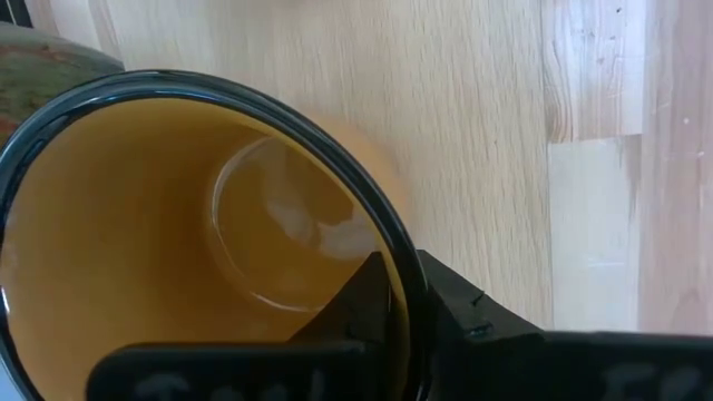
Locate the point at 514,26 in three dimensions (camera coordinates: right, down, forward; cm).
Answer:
(7.6, -8.6, 17.5)

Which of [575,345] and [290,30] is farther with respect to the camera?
[290,30]

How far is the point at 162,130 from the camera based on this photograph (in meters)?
0.11

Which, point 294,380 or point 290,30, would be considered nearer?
point 294,380

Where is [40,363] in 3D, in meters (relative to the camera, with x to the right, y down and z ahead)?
(-0.092, 0.047, 0.104)

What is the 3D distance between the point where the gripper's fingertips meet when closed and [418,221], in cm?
10.5

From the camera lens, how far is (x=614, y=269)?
0.19m

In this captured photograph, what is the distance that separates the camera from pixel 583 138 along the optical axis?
0.586 feet

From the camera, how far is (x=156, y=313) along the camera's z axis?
5.15 inches

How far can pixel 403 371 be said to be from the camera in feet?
0.26

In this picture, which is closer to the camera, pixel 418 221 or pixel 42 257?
pixel 42 257

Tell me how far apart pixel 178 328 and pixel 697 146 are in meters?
0.24

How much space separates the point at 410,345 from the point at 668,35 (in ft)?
0.60

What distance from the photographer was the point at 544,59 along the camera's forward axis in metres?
0.17

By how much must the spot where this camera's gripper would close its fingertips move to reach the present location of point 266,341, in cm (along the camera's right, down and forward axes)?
(-4.6, 3.6, 3.0)

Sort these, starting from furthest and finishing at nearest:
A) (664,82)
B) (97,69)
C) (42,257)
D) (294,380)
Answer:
(97,69), (664,82), (42,257), (294,380)

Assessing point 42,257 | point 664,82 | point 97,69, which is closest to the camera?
point 42,257

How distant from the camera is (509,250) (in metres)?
0.20

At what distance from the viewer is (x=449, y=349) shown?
2.77 inches

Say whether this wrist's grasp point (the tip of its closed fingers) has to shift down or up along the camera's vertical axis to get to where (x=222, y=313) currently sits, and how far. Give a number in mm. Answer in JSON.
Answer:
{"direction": "down", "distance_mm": 26}

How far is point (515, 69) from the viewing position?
0.589 ft

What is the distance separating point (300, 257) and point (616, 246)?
0.533ft

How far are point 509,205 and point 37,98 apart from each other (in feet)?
0.75

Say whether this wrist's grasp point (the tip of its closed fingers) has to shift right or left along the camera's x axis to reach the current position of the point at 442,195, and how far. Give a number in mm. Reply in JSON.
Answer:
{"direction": "right", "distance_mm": 37}

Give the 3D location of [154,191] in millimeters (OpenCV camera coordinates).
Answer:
(-73, -4, 129)

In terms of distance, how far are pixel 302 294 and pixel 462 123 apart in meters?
0.12

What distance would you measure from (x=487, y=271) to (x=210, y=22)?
221 millimetres
